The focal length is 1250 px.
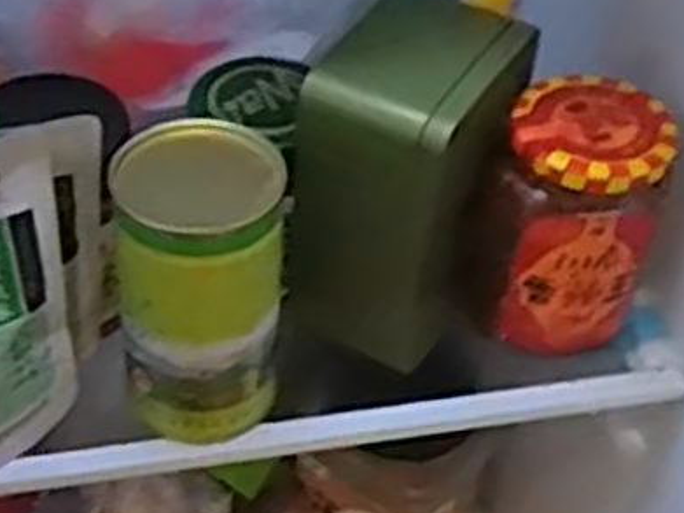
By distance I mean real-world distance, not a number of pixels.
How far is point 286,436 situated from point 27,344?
0.394 ft

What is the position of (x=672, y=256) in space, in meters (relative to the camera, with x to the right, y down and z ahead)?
(0.149, 0.000, 0.586)

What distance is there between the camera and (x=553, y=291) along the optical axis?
538 millimetres

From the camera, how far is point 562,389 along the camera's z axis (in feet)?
1.836

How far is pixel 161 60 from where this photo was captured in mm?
670

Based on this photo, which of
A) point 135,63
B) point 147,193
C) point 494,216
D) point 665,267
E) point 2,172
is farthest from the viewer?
point 135,63

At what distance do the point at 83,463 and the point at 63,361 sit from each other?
0.142 feet

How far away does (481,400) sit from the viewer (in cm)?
55.0

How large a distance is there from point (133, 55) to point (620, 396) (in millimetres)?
303

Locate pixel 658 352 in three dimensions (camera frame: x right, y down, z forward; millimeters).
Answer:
(141, 43, 575)

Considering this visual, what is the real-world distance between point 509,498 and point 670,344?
0.718 feet

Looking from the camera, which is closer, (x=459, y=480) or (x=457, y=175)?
(x=457, y=175)

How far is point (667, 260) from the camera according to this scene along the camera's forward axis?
1.928 feet

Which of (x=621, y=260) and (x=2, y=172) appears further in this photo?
(x=621, y=260)

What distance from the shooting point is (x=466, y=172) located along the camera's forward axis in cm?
52.0

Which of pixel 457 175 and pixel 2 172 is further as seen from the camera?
pixel 457 175

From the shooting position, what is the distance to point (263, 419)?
532 millimetres

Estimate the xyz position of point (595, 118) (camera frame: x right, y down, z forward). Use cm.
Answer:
(10.1, -5.5, 51.4)

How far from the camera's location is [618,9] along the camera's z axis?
61.8 cm

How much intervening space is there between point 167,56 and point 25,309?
236mm

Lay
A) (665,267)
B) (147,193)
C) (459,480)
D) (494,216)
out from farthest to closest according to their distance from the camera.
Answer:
1. (459,480)
2. (665,267)
3. (494,216)
4. (147,193)

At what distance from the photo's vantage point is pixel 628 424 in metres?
0.622

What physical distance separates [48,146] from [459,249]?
0.187m
